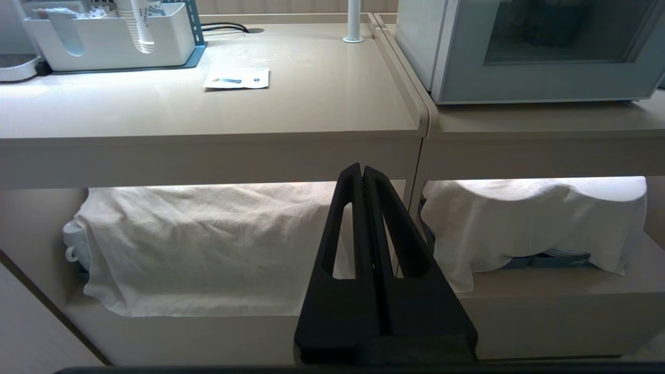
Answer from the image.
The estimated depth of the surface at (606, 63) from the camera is 54.4 centimetres.
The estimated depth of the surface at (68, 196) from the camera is 84.8 centimetres.
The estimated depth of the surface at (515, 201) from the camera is 79.5 centimetres.
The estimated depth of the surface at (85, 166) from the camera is 54.7 centimetres.
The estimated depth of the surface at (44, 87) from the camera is 66.2 centimetres.
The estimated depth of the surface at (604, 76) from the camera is 55.5 centimetres.
